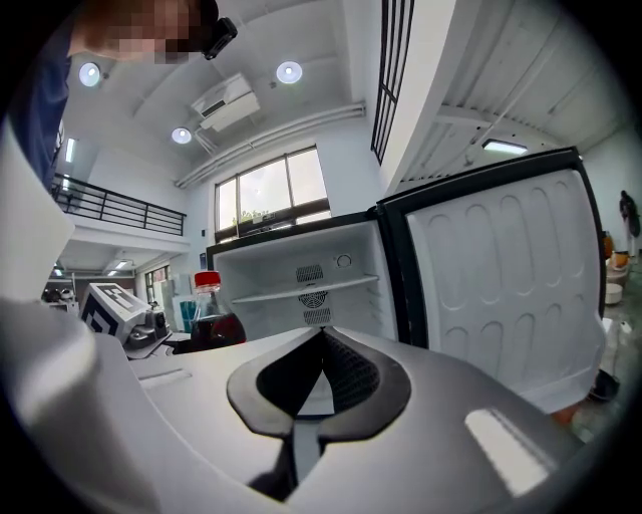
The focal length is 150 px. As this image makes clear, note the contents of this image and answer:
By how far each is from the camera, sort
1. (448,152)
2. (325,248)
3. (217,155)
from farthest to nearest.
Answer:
(217,155) → (448,152) → (325,248)

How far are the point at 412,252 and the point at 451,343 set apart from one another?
0.534 feet

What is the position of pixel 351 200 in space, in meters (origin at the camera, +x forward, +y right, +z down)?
(3.160, 0.618, -1.164)

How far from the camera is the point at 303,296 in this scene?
0.48 metres

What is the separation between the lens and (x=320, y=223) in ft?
0.97

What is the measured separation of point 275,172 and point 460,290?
4619 mm

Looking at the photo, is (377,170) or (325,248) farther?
(377,170)

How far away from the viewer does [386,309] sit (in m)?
0.29

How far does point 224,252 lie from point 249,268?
0.454ft

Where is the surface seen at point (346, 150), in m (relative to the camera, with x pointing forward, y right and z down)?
(3.237, 0.568, -2.514)

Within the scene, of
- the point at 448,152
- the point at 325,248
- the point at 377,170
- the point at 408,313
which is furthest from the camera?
the point at 377,170

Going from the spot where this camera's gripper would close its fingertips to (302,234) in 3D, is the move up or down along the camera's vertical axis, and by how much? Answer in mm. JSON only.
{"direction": "up", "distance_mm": 92}

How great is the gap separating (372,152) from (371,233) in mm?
3825

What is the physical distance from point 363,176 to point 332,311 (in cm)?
339.5

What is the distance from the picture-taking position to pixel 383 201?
243 mm

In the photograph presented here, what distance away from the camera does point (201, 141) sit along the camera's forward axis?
2.92 meters

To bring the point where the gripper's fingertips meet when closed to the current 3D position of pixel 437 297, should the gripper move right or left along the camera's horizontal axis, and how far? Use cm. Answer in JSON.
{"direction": "right", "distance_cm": 18.3}

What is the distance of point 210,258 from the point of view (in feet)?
1.02

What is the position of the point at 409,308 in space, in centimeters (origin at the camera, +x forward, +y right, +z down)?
(21.2, 13.6, 8.6)

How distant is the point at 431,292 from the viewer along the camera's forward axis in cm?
19.8

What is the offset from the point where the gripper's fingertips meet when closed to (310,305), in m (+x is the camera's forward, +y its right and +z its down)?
(0.368, -0.034, 0.114)

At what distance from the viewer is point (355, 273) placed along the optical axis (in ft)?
1.56

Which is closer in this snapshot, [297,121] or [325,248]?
[325,248]

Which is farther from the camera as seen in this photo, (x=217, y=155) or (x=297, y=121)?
(x=217, y=155)

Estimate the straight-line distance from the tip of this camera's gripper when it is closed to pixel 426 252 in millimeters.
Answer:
198

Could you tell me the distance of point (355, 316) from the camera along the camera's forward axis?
463 millimetres

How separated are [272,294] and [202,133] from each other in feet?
17.48
